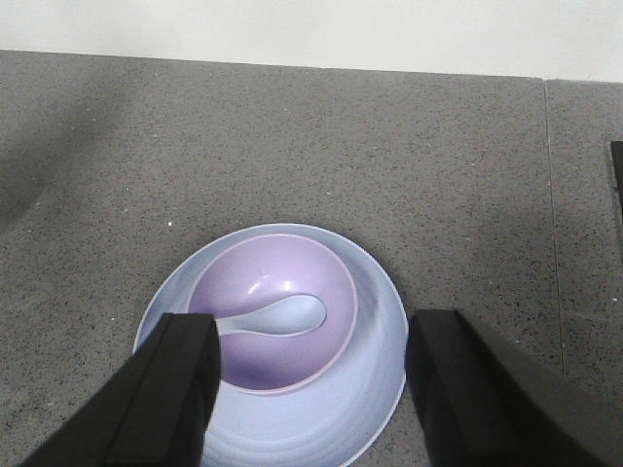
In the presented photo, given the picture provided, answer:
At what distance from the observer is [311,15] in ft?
1.922

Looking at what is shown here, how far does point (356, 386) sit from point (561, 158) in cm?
32.2

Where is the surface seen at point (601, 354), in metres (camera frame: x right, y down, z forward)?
(0.223, 0.105, 0.382)

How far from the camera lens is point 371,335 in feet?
1.288

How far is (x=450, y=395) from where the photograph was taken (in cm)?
8.9

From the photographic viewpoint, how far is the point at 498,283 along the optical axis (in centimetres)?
42.5

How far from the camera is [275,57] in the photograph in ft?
2.120

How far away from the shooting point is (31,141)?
24.01 inches

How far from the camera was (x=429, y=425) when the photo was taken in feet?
0.322

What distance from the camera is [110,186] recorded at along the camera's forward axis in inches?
21.48

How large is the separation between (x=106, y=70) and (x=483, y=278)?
576 mm

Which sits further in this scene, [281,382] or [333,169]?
[333,169]

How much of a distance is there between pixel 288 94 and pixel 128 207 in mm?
239

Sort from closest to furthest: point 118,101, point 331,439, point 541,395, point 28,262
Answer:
point 541,395, point 331,439, point 28,262, point 118,101

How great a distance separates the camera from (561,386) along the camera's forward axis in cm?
8.1

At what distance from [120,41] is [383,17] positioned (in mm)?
374

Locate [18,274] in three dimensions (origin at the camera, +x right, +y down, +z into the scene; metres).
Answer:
(-0.293, 0.054, 0.484)

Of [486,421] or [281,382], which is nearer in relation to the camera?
[486,421]

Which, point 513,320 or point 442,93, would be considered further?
point 442,93

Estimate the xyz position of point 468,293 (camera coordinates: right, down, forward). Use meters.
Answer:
(0.134, 0.064, 0.422)

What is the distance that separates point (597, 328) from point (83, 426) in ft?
1.369

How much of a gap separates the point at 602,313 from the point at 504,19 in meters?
0.328

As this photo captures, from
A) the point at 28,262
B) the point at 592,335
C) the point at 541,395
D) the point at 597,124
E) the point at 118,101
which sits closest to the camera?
the point at 541,395
